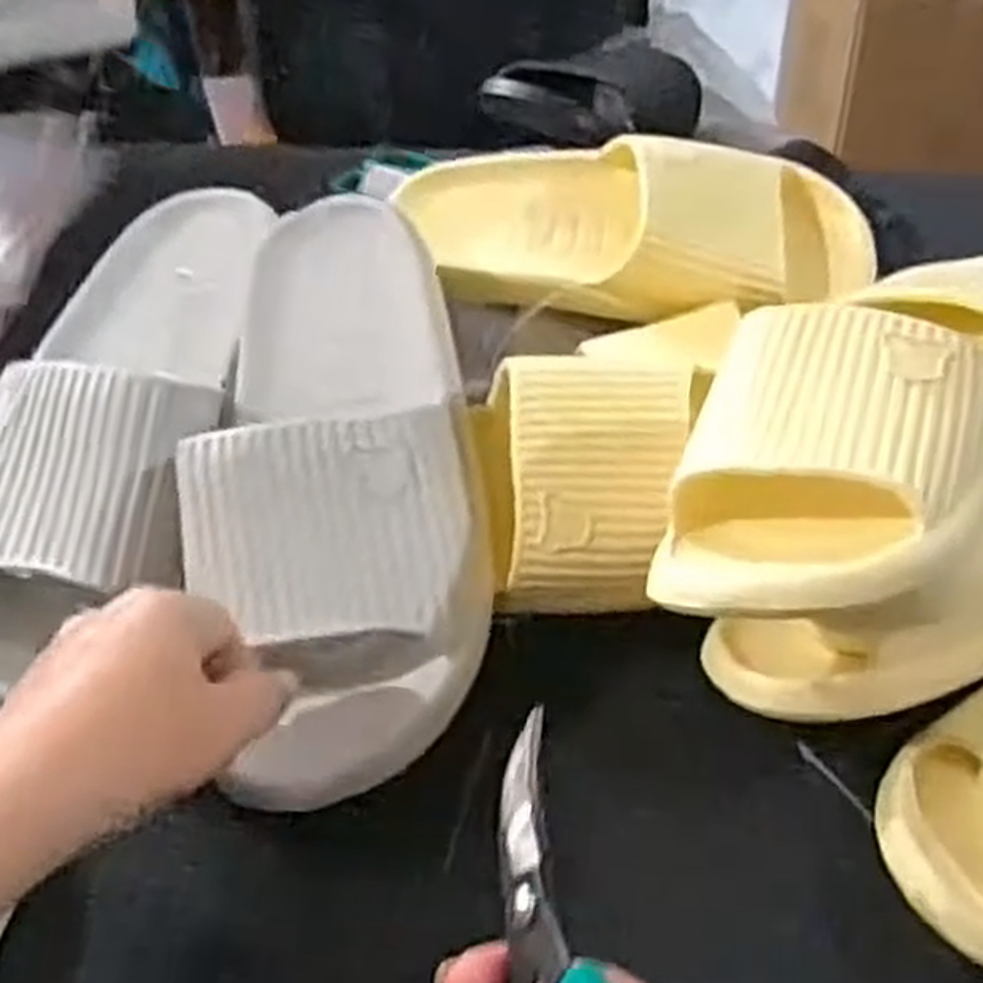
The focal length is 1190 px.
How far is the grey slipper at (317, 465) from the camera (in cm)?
48.9
